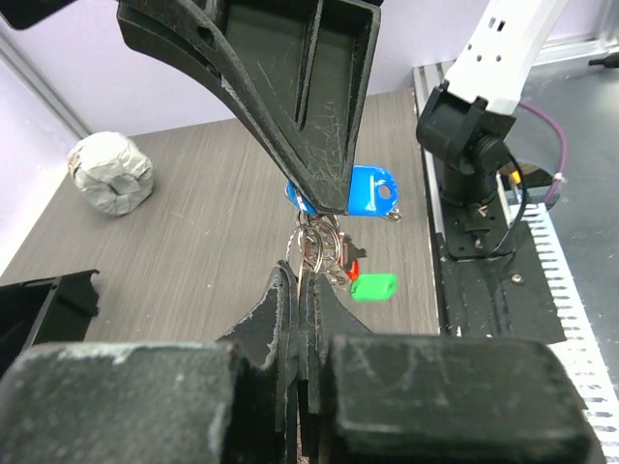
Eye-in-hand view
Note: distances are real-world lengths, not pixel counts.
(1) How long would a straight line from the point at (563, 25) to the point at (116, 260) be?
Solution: Approximately 79.3 cm
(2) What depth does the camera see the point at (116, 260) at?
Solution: Approximately 58.7 cm
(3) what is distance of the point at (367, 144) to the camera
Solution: Approximately 59.6 cm
